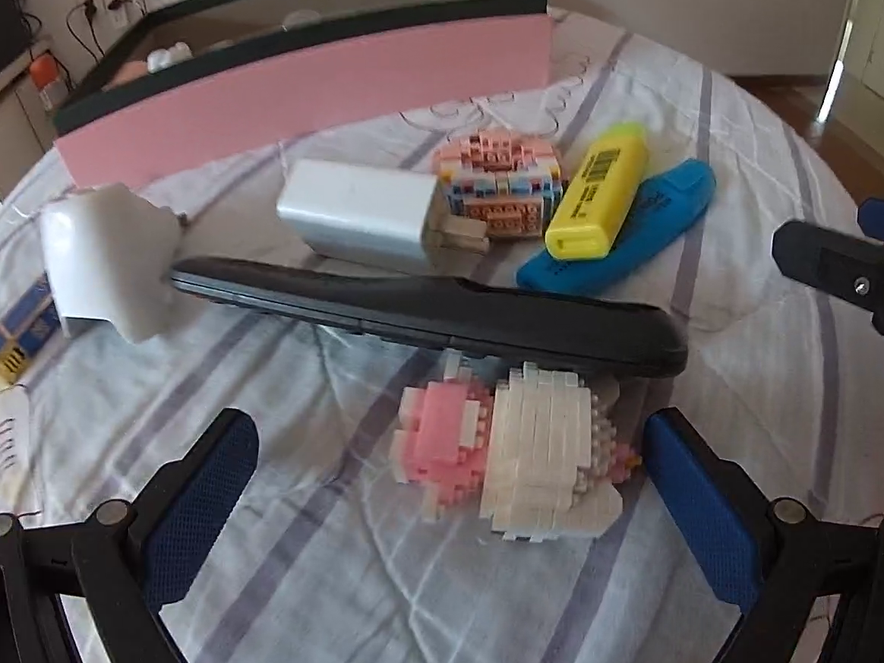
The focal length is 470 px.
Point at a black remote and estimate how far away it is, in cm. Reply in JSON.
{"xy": [427, 314], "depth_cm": 10.9}
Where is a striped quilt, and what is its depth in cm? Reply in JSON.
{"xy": [382, 614], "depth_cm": 8.5}
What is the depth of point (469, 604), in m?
0.086
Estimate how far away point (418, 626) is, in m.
0.083
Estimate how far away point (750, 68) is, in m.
1.882
